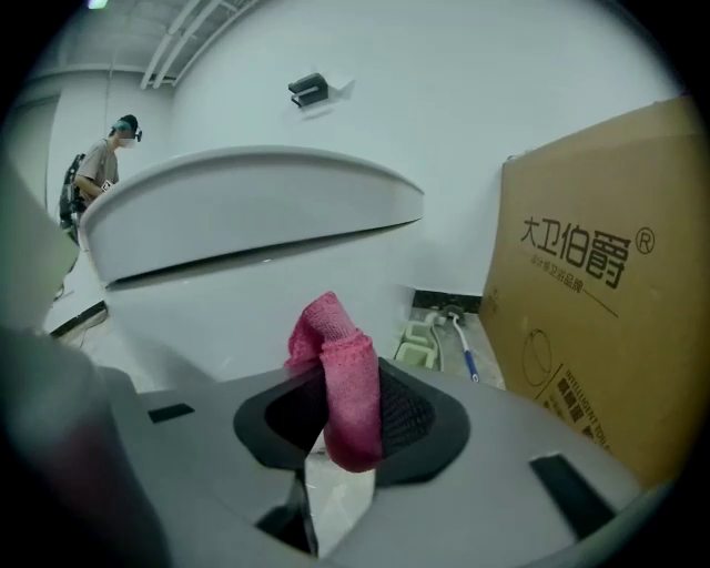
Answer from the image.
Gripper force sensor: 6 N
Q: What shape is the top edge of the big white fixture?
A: Its top edge is a smooth, rounded curve.
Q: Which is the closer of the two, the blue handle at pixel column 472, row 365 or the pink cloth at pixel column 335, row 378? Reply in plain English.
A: The pink cloth is closer.
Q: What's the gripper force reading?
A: 6 N
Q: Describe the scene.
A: A gripper holds a pink cloth in front of a smooth white fixture in a white-walled room. A large brown box with Chinese lettering stands on the right, with a few items on the floor beside it. On the left, a person in a cap and headgear stands in the background.
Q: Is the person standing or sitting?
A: Standing, by the look of it
